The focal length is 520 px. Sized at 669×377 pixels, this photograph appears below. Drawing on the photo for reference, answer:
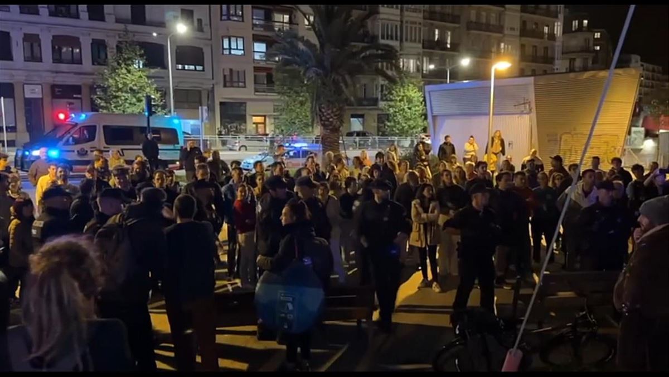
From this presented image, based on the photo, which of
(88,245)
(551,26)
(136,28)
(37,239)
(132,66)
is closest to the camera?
(88,245)

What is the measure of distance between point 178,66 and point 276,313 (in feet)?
146

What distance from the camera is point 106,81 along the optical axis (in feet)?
108

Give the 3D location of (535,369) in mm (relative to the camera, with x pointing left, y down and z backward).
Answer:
(-2075, 1865, -5398)

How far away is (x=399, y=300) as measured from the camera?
7.77 m

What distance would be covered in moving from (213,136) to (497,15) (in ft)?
142

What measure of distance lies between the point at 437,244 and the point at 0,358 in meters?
6.72

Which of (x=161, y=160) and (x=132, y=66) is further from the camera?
(x=132, y=66)

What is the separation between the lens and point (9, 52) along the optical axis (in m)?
38.4

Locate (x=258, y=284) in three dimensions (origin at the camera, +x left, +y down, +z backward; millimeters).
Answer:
(740, 934, -5121)

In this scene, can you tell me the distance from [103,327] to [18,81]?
142 feet

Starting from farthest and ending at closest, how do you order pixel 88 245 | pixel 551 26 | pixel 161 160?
pixel 551 26
pixel 161 160
pixel 88 245

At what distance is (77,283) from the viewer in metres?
2.63

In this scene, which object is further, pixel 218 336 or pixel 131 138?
pixel 131 138

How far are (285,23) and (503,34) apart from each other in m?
30.8

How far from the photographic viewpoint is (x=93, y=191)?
318 inches

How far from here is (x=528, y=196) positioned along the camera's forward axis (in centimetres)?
889

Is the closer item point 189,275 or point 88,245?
point 88,245

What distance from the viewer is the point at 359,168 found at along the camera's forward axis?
39.2 feet

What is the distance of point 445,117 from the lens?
926 inches

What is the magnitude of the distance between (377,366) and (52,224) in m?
3.85

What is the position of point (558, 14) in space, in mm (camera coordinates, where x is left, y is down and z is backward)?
(-31443, -24356, -73438)

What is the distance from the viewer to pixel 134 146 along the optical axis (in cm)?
2064
